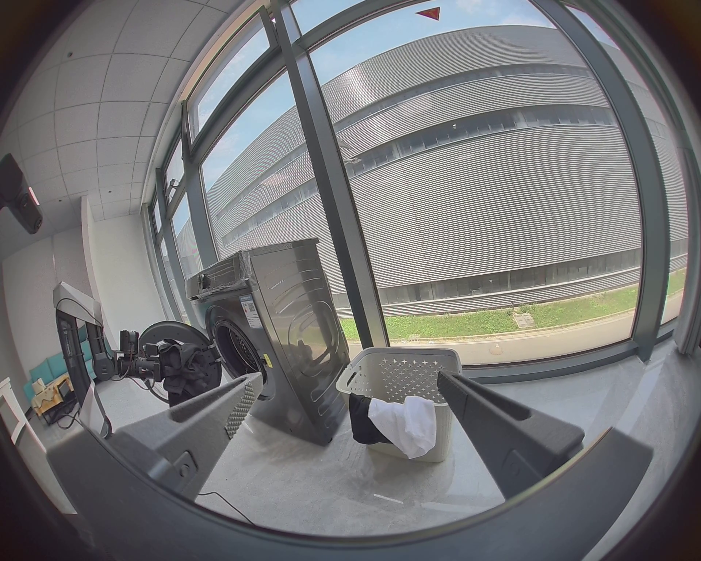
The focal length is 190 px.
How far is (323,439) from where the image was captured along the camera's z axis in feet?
2.052

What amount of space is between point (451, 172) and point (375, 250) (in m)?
0.510

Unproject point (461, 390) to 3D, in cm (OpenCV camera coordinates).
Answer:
(5.3, 5.2, 7.3)

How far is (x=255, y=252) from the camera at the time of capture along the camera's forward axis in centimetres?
53.0

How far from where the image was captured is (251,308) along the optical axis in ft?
1.725

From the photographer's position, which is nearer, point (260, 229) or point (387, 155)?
point (387, 155)

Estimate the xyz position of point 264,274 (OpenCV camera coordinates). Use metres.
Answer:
(-0.262, -0.016, 0.556)

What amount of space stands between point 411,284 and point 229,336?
36.43 inches

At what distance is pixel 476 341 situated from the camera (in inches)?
32.81

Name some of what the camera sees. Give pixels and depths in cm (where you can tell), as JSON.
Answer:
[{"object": "large ribbed-fronted building", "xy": [512, 183], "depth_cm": 58.4}, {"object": "panelled grid ceiling", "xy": [95, 81]}]

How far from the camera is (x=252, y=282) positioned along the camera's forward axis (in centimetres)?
51.4

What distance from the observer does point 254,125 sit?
41.67 inches

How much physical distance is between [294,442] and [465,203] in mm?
1314

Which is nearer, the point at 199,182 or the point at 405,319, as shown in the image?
the point at 405,319

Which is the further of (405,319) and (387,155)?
(405,319)

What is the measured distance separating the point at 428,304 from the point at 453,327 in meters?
0.179

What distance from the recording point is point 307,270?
0.744 metres

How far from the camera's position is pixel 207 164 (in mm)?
1463
